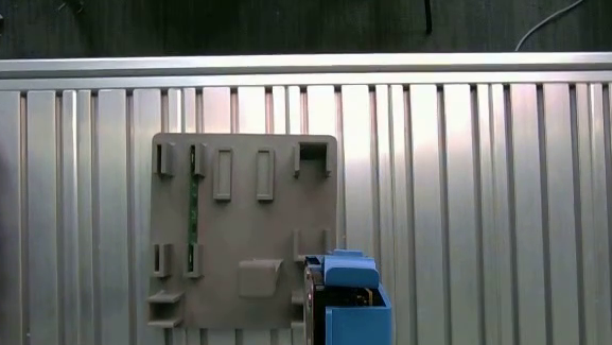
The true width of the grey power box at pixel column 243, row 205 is 20.4 cm.
